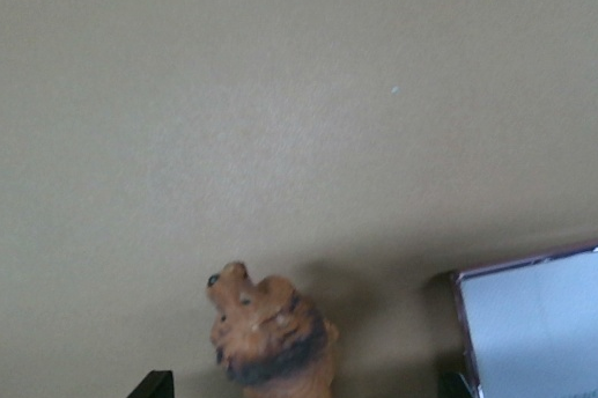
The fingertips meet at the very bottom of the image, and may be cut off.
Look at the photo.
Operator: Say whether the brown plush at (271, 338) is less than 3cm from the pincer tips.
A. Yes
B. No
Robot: B
